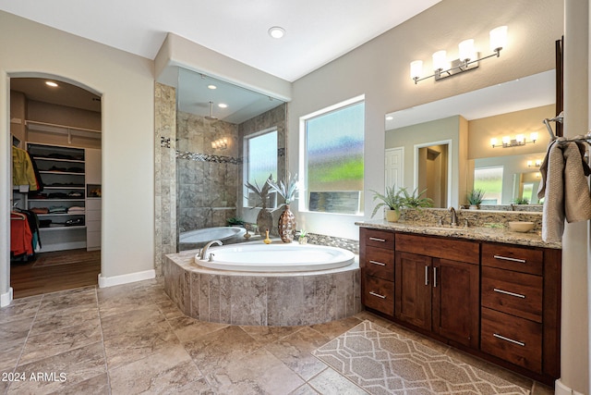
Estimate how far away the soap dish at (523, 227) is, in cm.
179.8
